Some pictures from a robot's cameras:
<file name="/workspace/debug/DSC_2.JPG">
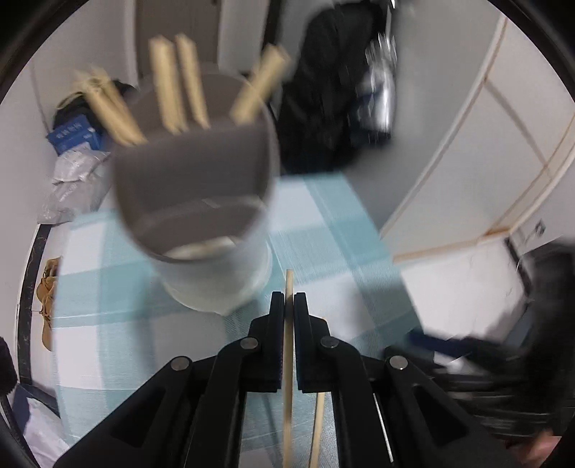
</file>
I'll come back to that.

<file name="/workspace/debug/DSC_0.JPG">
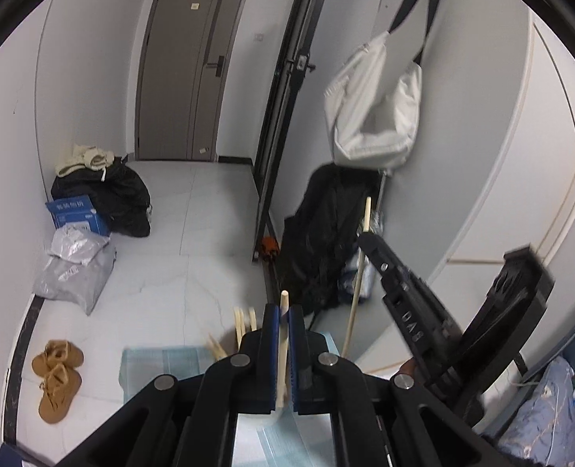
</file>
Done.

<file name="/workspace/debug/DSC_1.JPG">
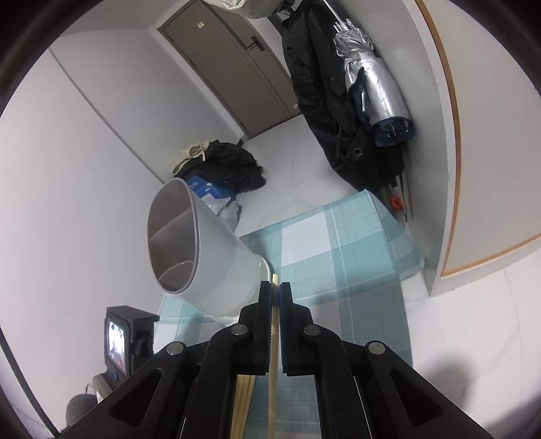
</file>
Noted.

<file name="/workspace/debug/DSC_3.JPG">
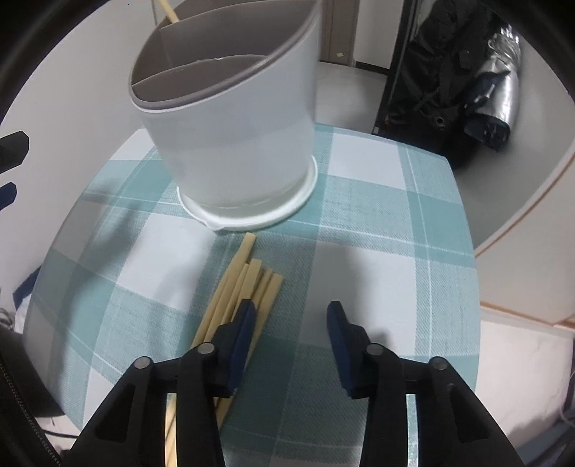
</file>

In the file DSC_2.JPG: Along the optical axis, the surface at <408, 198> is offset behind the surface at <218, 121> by 10 inches.
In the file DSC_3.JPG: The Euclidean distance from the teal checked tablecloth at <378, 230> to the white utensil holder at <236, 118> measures 5 inches.
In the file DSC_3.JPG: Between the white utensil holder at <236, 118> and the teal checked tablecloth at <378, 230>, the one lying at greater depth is the teal checked tablecloth.
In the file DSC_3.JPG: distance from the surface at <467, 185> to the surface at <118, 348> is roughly 21 inches
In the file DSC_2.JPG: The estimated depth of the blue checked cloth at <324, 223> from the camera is 11 inches.
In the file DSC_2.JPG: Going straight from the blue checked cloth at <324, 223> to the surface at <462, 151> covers 13 inches.
